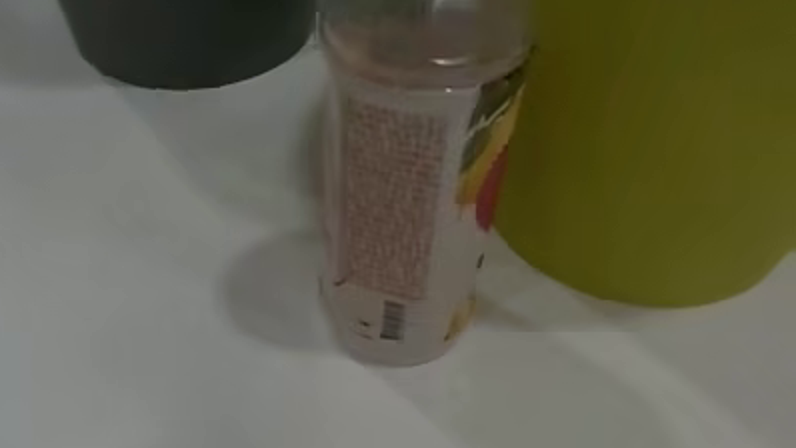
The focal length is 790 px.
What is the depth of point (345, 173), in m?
0.265
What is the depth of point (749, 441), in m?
0.313
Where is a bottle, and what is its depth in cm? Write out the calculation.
Position in the image: (421, 71)
Opposite edges: (327, 64), (525, 59)
Apparent size = √((525 - 327)² + (64 - 59)²) = 198 px
True size ≈ 5.8 cm
Depth = focal length × true size / apparent size = 790 × 5.8 / 198 = 23.1 cm
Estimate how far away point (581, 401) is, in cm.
32.6
